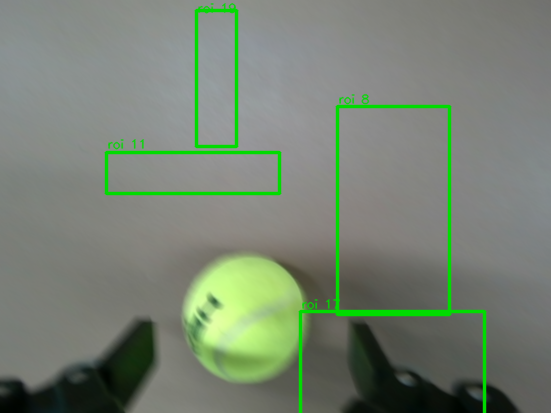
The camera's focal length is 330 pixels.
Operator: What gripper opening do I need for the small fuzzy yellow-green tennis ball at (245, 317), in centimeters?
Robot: 6.2 cm wide.
